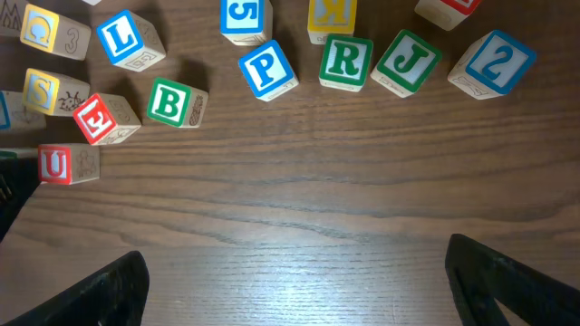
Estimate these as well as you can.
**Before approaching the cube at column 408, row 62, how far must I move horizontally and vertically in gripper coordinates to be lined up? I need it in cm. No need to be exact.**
Right 7 cm, up 5 cm.

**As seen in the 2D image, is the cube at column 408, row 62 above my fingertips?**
Yes.

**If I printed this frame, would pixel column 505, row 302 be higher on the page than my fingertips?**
No.

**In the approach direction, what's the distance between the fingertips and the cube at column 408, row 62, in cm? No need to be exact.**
Approx. 12 cm.

